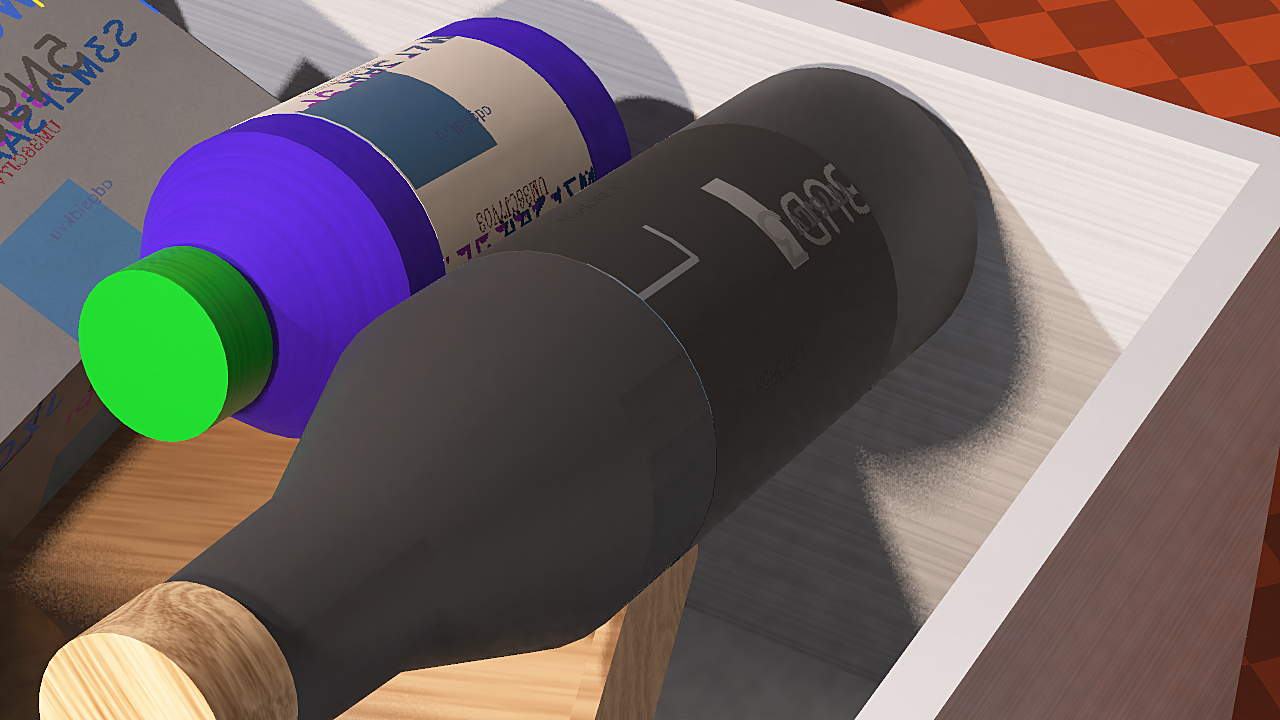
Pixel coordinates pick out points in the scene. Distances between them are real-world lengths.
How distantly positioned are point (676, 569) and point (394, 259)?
0.099m

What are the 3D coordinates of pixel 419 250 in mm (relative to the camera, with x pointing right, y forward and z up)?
(-38, 521, 19)

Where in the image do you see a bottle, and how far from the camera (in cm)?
(337, 222), 51.2 cm

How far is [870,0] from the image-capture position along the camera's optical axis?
0.904m

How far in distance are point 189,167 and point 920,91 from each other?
143mm

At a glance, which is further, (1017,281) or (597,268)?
(1017,281)

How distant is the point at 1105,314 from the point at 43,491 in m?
0.213

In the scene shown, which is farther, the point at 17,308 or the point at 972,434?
the point at 972,434

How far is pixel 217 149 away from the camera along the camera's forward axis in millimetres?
523

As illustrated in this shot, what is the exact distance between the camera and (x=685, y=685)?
68.0 cm

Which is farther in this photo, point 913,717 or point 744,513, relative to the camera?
point 744,513

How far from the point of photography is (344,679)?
42.0 centimetres

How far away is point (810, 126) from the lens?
0.552m

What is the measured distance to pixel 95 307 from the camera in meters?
0.504

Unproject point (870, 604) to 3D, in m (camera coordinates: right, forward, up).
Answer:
(0.050, 0.667, -0.053)

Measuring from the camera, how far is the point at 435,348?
1.508 ft

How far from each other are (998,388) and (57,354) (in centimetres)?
18.6

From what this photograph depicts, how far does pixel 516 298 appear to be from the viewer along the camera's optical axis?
0.469m
